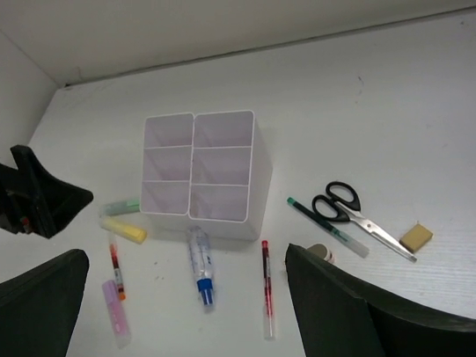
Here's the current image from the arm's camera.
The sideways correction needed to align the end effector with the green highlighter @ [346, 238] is 211 mm to the right.
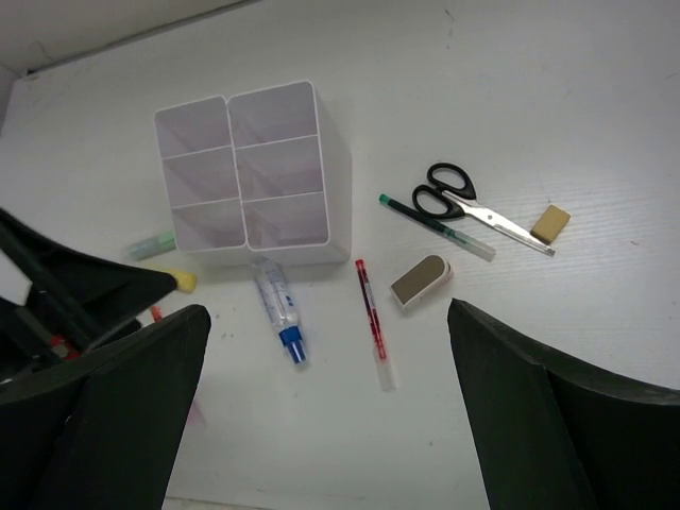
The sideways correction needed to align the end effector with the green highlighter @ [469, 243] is 137 mm to the right.
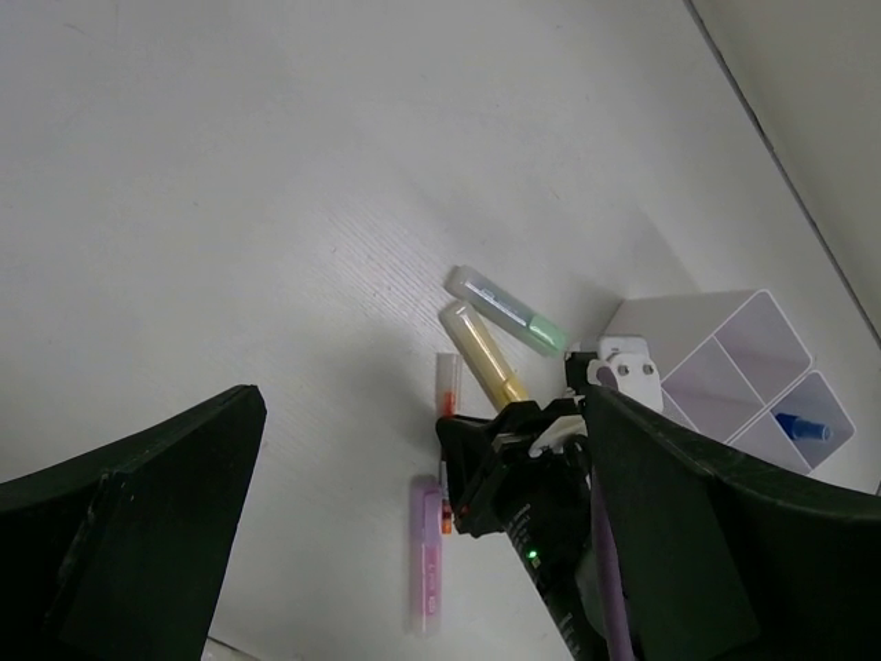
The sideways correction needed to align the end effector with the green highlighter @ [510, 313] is 59 mm to the right.
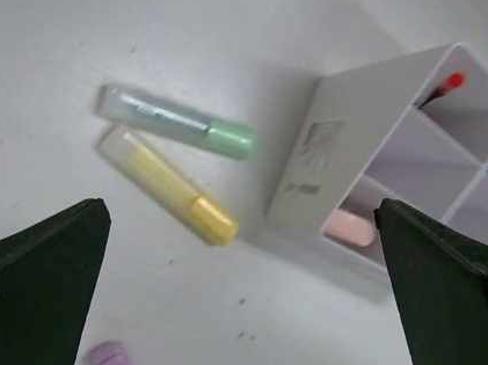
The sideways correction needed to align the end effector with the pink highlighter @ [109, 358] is 93 mm to the left.
